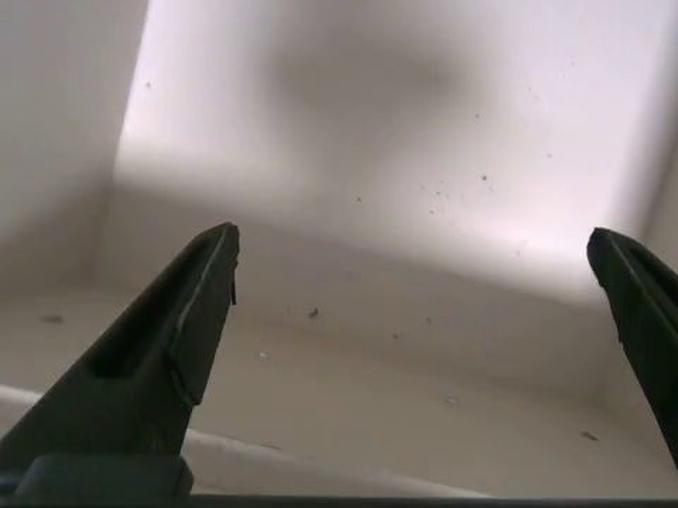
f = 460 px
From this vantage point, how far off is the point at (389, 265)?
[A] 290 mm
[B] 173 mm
A
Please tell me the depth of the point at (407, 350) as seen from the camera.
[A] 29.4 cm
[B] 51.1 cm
A
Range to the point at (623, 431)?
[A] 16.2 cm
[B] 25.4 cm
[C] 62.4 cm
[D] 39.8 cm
B
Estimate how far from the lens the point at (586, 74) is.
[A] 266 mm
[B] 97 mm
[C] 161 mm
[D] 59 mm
A
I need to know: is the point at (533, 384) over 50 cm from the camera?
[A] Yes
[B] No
B
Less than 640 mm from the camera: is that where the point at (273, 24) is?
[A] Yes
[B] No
A
